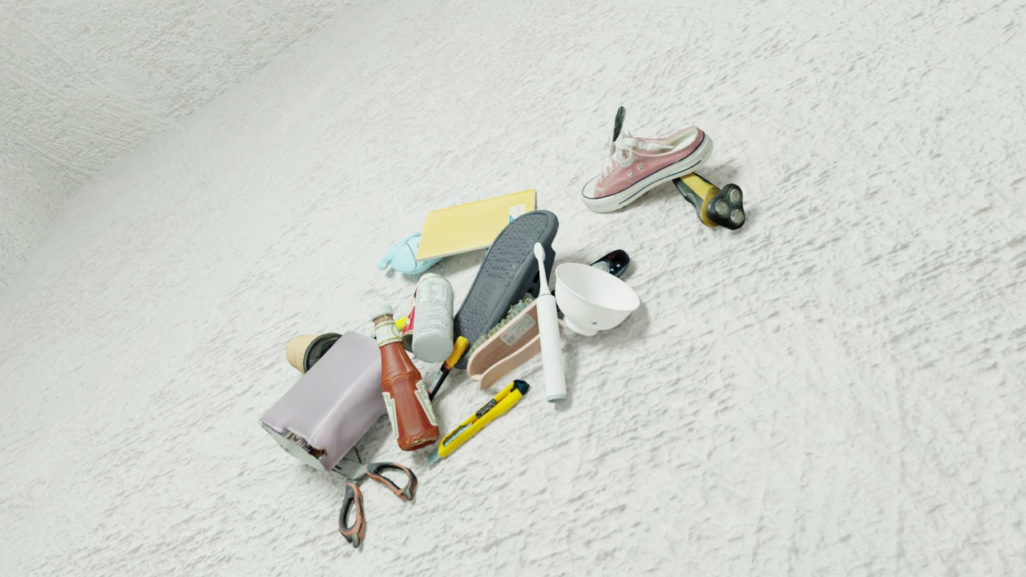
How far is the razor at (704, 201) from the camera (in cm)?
102.9
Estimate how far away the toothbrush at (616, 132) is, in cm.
127.3
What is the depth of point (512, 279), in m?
1.050
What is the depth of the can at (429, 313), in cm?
108.5
